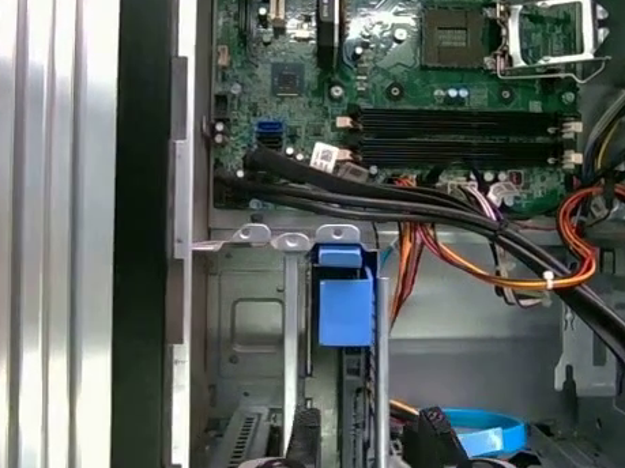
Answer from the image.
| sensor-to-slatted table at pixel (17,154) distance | 0.373 m. |
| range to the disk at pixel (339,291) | 0.213 m. |
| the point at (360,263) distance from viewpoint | 0.212 m. |
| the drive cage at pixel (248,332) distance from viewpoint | 0.368 m. |
